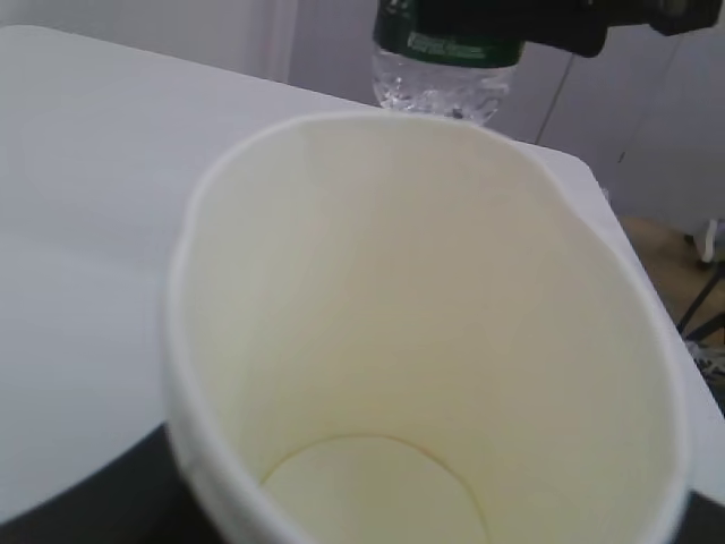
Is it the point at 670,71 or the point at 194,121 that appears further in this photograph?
the point at 670,71

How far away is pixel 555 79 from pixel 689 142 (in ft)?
1.586

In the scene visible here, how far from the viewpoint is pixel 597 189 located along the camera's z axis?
1.682ft

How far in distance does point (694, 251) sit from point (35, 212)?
210.2 centimetres

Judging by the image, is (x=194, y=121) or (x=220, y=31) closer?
(x=194, y=121)

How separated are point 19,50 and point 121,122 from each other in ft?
0.543

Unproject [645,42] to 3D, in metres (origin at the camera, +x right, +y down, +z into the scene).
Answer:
(0.776, -0.579, 1.544)

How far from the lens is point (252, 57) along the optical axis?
1.304 meters

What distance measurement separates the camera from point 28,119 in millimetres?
401

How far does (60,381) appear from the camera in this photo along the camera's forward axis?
0.747ft

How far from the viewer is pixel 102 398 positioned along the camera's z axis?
8.86 inches

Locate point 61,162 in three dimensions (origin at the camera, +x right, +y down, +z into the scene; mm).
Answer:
(-195, -59, 365)

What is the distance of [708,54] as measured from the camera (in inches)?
61.43

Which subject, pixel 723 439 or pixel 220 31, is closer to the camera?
pixel 723 439

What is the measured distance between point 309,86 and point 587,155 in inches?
34.75

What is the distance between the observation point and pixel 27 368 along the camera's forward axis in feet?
0.751

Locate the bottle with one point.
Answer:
(448,68)

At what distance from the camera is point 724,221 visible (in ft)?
6.174
